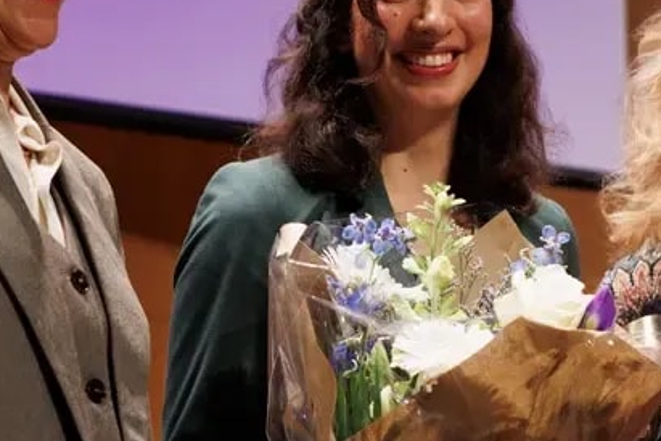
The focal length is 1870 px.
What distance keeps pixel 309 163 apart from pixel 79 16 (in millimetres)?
1706

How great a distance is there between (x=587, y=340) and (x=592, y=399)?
58 millimetres

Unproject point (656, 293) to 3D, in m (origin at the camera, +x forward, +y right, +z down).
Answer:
(1.77, 0.31, 0.07)

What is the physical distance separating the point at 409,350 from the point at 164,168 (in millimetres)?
2940

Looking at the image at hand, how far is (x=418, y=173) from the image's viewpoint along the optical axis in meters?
2.17

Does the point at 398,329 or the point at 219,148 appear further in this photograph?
the point at 219,148

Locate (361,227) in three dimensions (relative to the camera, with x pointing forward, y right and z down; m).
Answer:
(1.62, 0.03, 0.01)

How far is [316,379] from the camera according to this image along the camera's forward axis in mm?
1517

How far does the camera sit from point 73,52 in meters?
3.73

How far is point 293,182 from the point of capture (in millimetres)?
2124

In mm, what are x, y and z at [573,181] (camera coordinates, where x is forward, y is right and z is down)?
(4503, 586, -95)

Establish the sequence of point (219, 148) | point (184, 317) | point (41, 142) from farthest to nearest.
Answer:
point (219, 148) → point (184, 317) → point (41, 142)

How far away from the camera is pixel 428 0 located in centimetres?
213

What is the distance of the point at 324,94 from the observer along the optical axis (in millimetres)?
2207

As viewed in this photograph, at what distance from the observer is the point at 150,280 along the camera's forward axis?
438 centimetres

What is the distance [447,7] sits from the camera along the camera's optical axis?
2.13m

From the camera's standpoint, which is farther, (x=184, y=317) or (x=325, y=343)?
(x=184, y=317)

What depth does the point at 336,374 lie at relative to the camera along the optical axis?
4.95 ft

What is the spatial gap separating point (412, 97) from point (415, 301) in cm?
62

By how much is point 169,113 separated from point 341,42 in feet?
5.41

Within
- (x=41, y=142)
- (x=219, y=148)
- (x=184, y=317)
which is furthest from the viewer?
(x=219, y=148)

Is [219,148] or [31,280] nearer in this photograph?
[31,280]

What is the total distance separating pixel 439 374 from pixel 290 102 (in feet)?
2.82
